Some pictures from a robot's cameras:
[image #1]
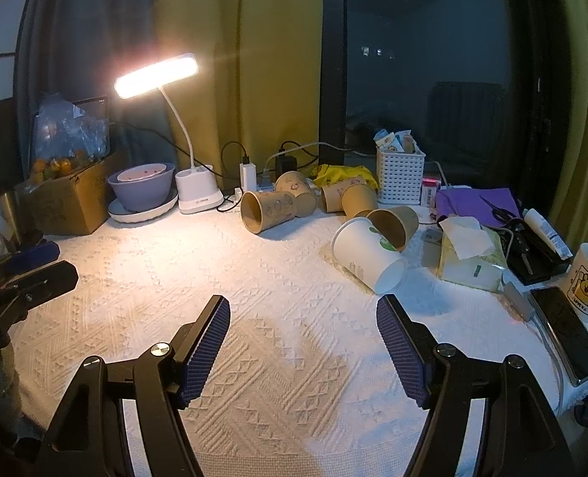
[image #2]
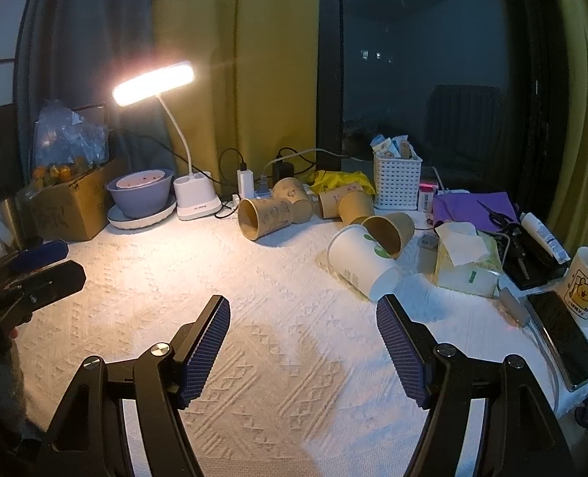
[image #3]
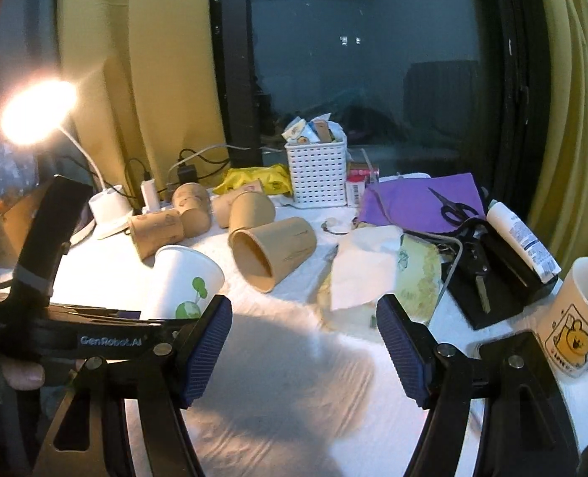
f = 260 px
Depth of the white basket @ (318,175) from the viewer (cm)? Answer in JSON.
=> {"result_cm": 43.0}
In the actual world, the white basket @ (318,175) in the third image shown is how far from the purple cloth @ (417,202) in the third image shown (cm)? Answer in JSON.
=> {"result_cm": 17.0}
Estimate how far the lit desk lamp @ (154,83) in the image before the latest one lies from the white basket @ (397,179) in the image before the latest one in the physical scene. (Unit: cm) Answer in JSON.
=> {"result_cm": 51.3}
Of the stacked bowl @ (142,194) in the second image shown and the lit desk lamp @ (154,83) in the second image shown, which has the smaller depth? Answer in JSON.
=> {"result": "lit desk lamp"}
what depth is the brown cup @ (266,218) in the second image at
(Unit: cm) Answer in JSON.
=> {"result_cm": 43.2}
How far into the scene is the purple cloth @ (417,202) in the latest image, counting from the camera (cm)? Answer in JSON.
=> {"result_cm": 36.3}
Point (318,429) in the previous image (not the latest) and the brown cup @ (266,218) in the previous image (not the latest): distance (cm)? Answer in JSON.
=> {"result_cm": 33.1}
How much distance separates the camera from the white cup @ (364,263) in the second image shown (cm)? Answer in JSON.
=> {"result_cm": 29.3}
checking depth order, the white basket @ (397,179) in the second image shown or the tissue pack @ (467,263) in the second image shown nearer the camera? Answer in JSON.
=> {"result": "tissue pack"}
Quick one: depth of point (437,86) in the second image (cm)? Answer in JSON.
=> {"result_cm": 58.3}
